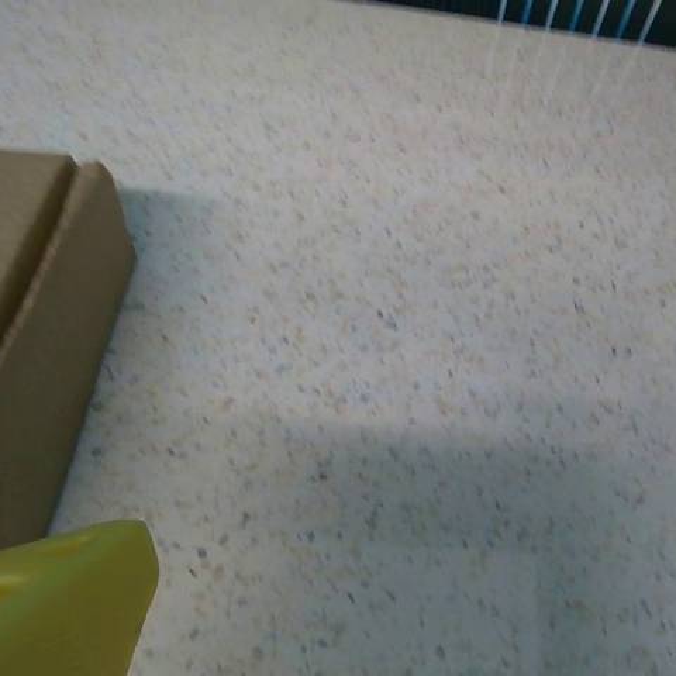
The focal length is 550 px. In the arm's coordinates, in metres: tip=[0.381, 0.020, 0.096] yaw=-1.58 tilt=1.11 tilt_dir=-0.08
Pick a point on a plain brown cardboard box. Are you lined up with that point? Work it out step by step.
Plain brown cardboard box: at (48, 247)
Where the gripper would land if lowered vertically: (386, 635)
Error right in the image ≈ -0.111 m
Error up in the image ≈ 0.096 m
Image right, in the arm's axes = (cos(yaw), sin(yaw)) = (cos(-1.58), sin(-1.58)) = (-0.009, -1.000)
Image up, in the arm's axes = (-sin(yaw), cos(yaw)) = (1.000, -0.009)
Move = error right × image right + error up × image up = -0.111 × (-0.009, -1.000) + 0.096 × (1.000, -0.009) = (0.097, 0.110) m
New position = tip + move = (0.381, 0.020) + (0.097, 0.110) = (0.478, 0.130) m
Length of the move = √(0.097² + 0.110²) = 0.147 m
Lined up (within 0.02 m)? 0.147 ≥ 0.02, so no
